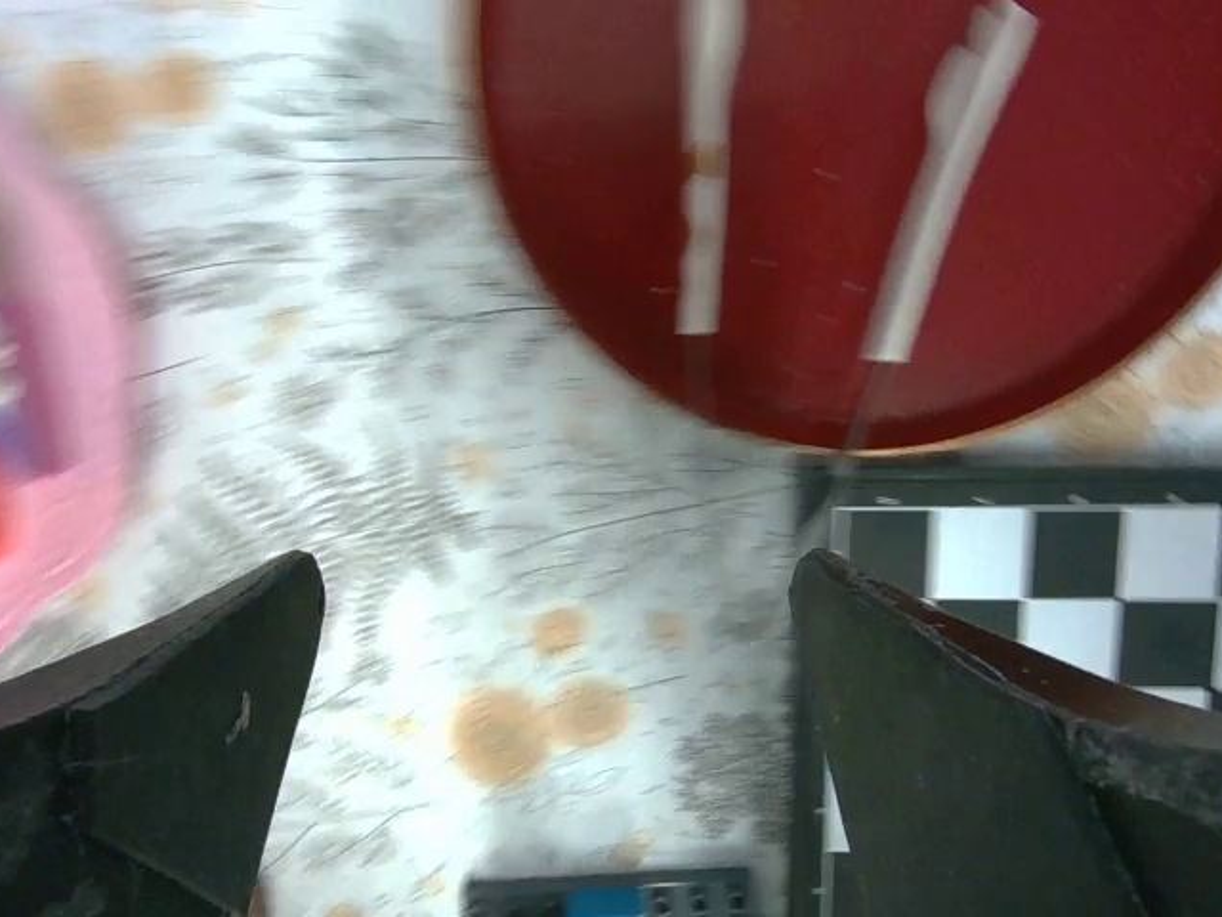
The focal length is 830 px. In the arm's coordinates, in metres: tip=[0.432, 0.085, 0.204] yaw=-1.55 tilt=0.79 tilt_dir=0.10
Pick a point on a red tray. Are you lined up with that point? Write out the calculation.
Red tray: at (812, 287)
Going straight down, the gripper lands at: (598, 468)
Error right in the picture ≈ 0.084 m
Error up in the picture ≈ 0.072 m
Picture right, in the arm's axes = (cos(yaw), sin(yaw)) = (cos(-1.55), sin(-1.55)) = (0.021, -1.000)
Picture up, in the arm's axes = (-sin(yaw), cos(yaw)) = (1.000, 0.021)
Move = error right × picture right + error up × picture up = 0.084 × (0.021, -1.000) + 0.072 × (1.000, 0.021) = (0.074, -0.082) m
Target = tip + move = (0.432, 0.085) + (0.074, -0.082) = (0.506, 0.003) m
Distance to move = √(0.074² + (-0.082)²) = 0.110 m
Lined up (within 0.02 m)? 0.110 ≥ 0.02, so no
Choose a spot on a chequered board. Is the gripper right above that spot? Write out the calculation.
Chequered board: at (1079, 574)
Going straight down, the gripper lands at: (598, 468)
Error right in the picture ≈ 0.184 m
Error up in the picture ≈ -0.038 m
Picture right, in the arm's axes = (cos(yaw), sin(yaw)) = (cos(-1.55), sin(-1.55)) = (0.021, -1.000)
Picture up, in the arm's axes = (-sin(yaw), cos(yaw)) = (1.000, 0.021)
Move = error right × picture right + error up × picture up = 0.184 × (0.021, -1.000) + (-0.038) × (1.000, 0.021) = (-0.034, -0.185) m
Target = tip + move = (0.432, 0.085) + (-0.034, -0.185) = (0.398, -0.100) m
Distance to move = √((-0.034)² + (-0.185)²) = 0.188 m
Lined up (within 0.02 m)? 0.188 ≥ 0.02, so no
